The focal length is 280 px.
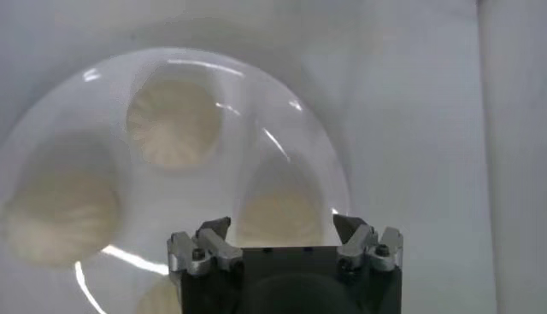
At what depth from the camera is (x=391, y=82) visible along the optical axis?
1.042 feet

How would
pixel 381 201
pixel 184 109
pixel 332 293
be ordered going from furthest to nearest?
pixel 381 201, pixel 184 109, pixel 332 293

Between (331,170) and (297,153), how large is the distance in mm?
38

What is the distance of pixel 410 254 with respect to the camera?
0.303m

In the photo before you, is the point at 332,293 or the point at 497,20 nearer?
the point at 332,293

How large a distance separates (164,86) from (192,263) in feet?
0.602

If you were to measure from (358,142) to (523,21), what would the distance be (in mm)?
236

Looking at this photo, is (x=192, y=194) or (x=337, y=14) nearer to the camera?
(x=192, y=194)

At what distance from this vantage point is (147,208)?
267mm

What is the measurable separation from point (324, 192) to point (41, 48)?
12.23 inches

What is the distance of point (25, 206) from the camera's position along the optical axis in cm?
23.9

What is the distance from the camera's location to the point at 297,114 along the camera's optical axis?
0.279 meters

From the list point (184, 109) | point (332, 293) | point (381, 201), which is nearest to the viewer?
point (332, 293)

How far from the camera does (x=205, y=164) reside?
27.7 cm

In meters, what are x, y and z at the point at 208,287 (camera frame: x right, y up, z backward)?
(-0.032, -0.062, -0.137)

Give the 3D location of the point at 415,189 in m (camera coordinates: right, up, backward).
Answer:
(0.156, -0.031, -0.310)

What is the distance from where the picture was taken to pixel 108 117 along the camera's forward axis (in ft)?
0.852

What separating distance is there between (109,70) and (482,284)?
1.459 feet

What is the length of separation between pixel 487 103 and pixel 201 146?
33.6cm

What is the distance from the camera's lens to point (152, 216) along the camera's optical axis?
0.878 ft

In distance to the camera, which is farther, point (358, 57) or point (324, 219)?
point (358, 57)

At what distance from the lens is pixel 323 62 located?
0.309m

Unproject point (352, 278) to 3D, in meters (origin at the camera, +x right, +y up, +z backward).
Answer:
(0.040, -0.060, -0.145)
